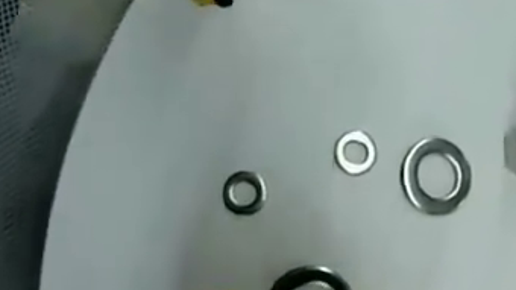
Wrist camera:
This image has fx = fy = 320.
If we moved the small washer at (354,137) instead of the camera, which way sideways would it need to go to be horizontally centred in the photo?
Left.
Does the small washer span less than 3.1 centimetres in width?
Yep.
